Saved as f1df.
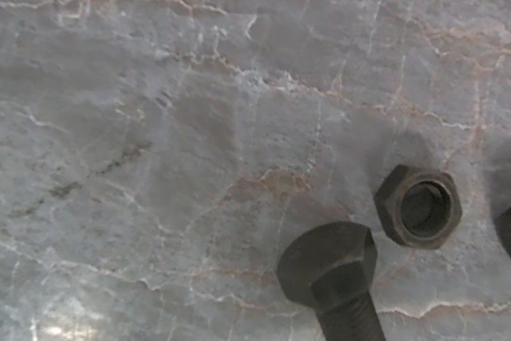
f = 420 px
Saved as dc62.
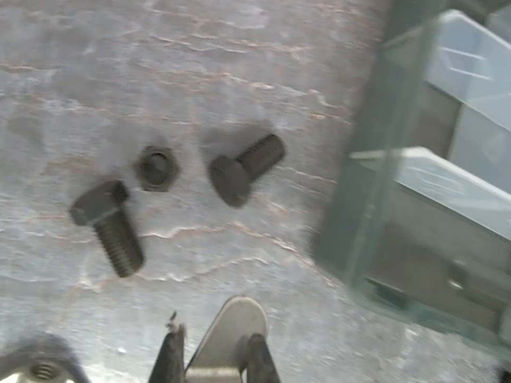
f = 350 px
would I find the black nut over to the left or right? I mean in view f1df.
right

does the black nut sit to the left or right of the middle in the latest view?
left

